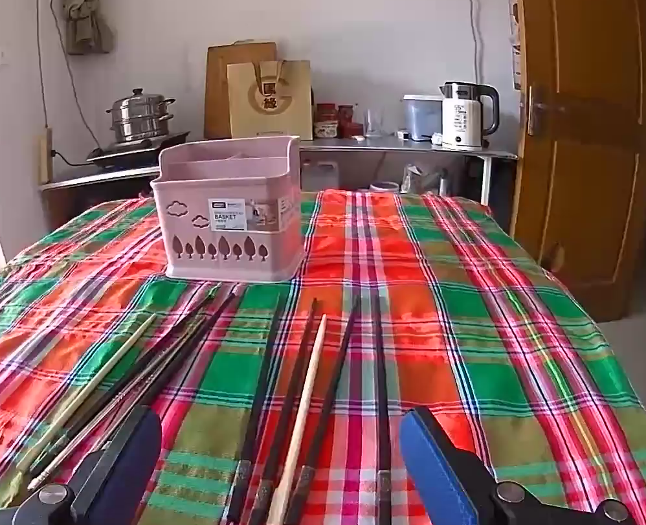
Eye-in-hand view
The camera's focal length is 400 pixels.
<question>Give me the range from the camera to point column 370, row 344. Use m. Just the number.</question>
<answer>0.31</answer>
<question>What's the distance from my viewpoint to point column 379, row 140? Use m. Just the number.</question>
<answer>1.49</answer>
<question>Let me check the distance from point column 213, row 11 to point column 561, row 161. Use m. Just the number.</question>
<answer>1.57</answer>
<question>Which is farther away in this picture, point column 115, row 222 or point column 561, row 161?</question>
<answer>point column 561, row 161</answer>
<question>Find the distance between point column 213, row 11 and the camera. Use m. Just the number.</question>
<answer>1.51</answer>
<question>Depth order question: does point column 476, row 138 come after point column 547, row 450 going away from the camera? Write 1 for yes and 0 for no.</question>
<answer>1</answer>
